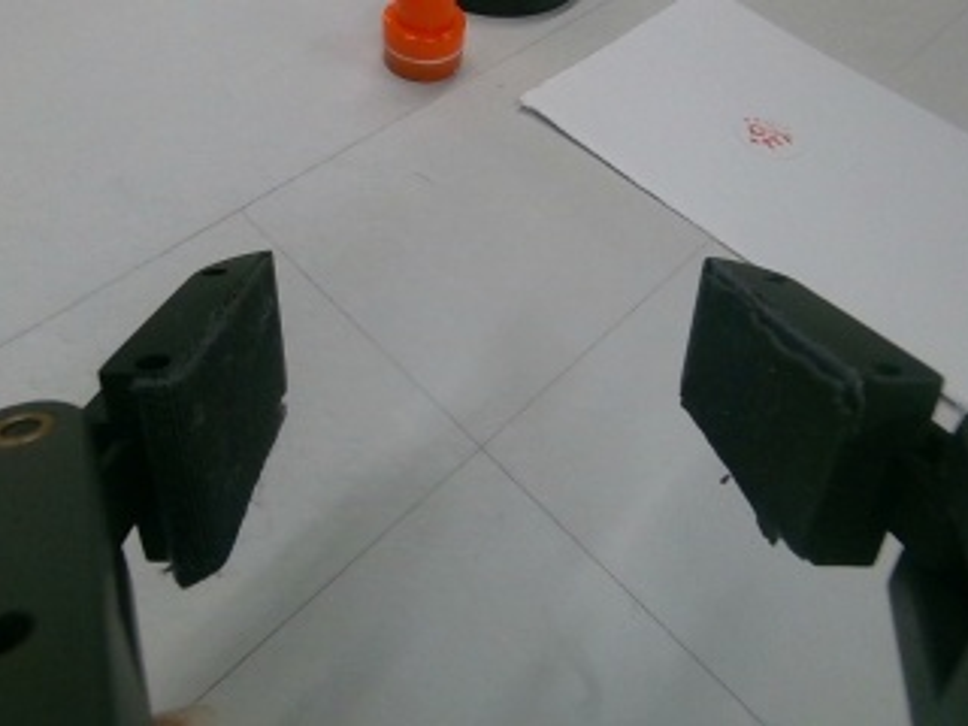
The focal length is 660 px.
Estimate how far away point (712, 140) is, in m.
0.204
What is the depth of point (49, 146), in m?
0.181
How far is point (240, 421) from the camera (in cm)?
9.2
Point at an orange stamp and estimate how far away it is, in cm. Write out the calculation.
Pixel: (425, 37)
Opposite edges: (385, 40), (464, 40)
Size in pixels = 464 − 385 = 79 px
Physical size ≈ 2.4 cm
Depth = focal length × physical size / size in pixels = 660 × 2.4 / 79 = 20.1 cm
